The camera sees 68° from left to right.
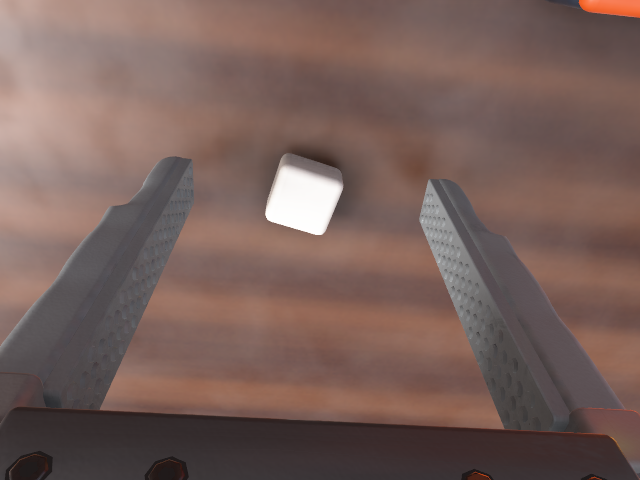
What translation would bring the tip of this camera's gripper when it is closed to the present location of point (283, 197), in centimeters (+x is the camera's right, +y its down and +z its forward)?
(-1.0, 0.2, 0.3)

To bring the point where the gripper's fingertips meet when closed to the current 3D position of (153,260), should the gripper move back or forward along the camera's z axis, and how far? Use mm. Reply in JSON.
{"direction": "back", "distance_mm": 47}

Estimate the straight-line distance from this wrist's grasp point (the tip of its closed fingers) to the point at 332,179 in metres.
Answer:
0.009

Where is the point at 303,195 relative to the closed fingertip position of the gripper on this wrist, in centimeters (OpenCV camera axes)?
(-0.3, 0.2, 0.3)

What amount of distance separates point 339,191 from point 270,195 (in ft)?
0.085

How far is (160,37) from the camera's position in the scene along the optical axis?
0.514 feet

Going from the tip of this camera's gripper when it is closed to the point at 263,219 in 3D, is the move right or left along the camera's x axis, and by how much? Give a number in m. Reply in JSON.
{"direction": "left", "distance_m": 0.020}

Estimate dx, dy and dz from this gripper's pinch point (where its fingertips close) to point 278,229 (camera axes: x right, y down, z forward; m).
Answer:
(-0.014, 0.013, 0.028)

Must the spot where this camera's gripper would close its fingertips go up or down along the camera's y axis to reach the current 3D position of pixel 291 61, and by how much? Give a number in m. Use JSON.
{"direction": "up", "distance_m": 0.043}

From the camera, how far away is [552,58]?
162mm

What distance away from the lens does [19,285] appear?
0.682 ft

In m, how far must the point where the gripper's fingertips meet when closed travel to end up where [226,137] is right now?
0.038

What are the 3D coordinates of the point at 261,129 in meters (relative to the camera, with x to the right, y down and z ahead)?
(-0.021, -0.040, 0.173)

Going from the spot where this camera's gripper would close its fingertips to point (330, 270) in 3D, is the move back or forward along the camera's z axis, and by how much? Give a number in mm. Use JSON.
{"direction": "forward", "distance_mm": 40}

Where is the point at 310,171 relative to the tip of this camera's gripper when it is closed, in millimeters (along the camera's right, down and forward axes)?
(0, -7, 1)

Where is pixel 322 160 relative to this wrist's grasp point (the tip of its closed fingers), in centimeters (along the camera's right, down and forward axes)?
(0.4, -1.3, 1.3)

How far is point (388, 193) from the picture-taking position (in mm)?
188

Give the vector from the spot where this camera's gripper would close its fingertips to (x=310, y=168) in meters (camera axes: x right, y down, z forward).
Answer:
(0.000, -0.008, 0.003)

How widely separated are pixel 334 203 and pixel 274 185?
0.023 meters

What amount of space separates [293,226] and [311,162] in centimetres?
2.5
